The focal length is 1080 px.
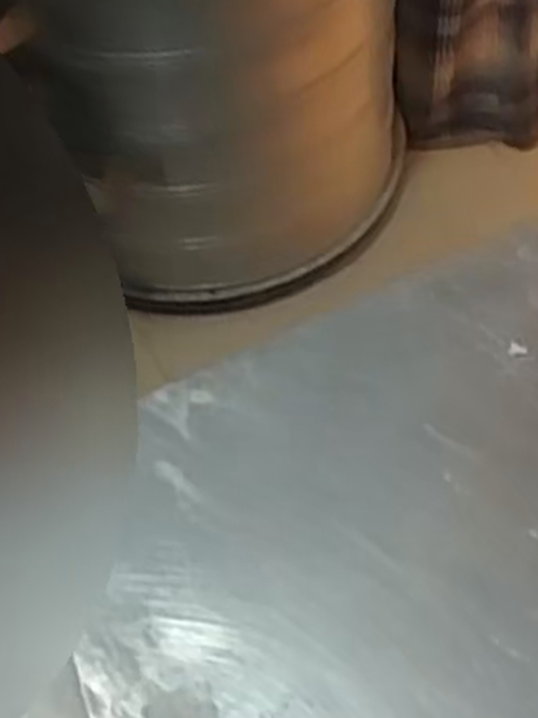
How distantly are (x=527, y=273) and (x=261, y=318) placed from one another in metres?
1.038

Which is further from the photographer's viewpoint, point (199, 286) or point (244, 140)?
point (199, 286)

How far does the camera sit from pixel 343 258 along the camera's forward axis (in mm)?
1515

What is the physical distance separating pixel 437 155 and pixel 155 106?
560 mm

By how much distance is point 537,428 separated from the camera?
449mm

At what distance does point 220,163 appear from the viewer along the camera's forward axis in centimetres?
130.2

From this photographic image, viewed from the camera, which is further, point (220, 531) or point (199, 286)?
point (199, 286)

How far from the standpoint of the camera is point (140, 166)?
4.194 feet

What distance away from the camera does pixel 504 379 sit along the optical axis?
463 mm

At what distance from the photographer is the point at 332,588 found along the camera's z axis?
0.420 m

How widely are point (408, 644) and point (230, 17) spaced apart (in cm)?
86.1

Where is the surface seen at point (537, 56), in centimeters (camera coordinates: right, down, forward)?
(40.9, -46.1, 160.7)

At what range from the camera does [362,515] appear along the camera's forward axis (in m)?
0.435

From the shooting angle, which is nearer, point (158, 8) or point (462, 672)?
point (462, 672)

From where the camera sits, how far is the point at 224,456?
0.450 meters

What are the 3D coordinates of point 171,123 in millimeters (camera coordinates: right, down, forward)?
(-113, -272, 1233)

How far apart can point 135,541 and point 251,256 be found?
3.379ft

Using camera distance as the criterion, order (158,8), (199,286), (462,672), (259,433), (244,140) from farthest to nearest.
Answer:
(199,286) > (244,140) > (158,8) > (259,433) > (462,672)

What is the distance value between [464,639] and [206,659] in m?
0.096

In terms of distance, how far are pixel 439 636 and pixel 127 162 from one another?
95.6 cm

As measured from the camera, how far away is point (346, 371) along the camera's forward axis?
1.538 ft

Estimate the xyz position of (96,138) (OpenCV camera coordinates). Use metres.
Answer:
(-0.199, -0.254, 1.239)

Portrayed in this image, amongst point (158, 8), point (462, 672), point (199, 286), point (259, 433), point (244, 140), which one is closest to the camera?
point (462, 672)
